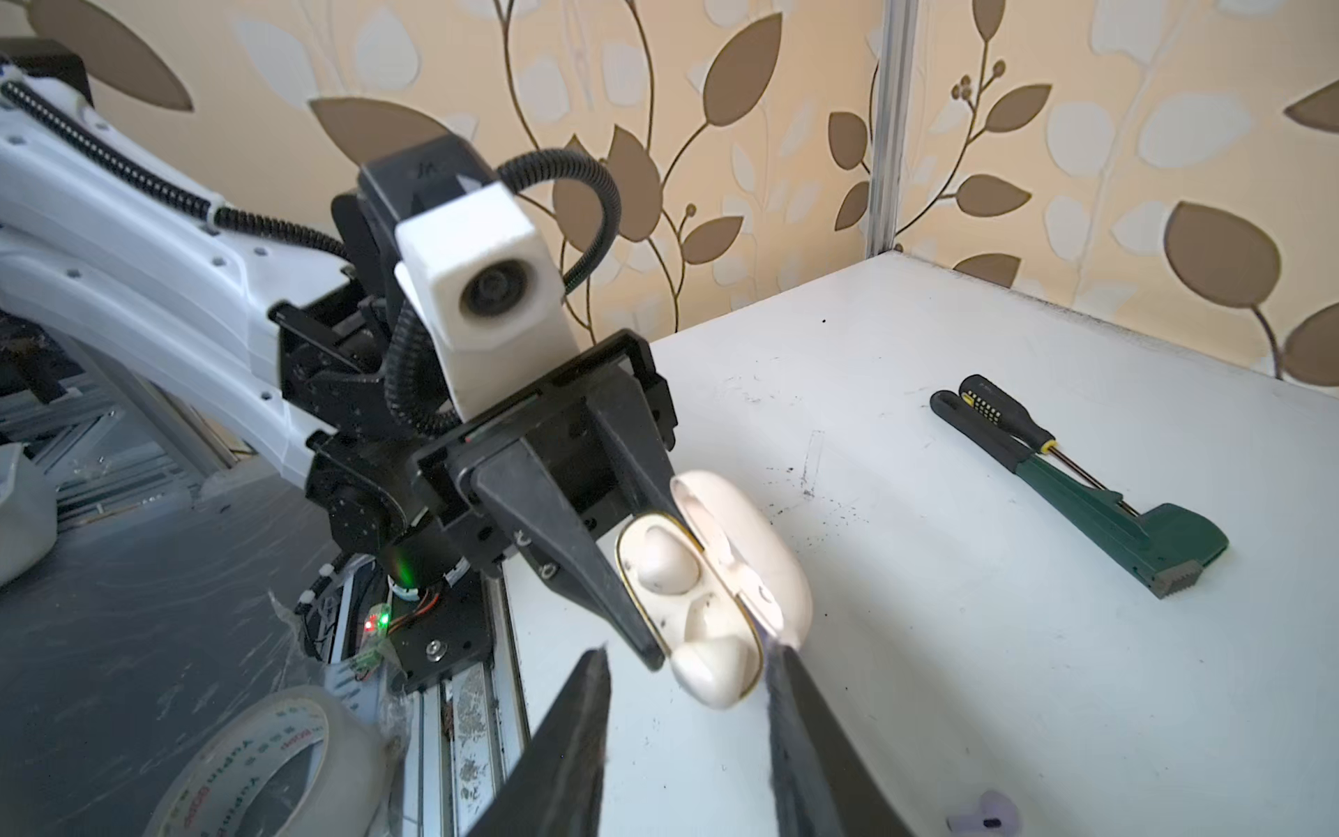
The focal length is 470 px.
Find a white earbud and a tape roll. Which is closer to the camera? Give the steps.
White earbud: at (667, 565), depth ≈ 13.4 cm
Tape roll: at (300, 716), depth ≈ 29.3 cm
Depths: 13.4 < 29.3
Closer: white earbud
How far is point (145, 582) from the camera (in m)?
0.461
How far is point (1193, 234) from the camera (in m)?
0.476
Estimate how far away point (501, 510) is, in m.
0.162
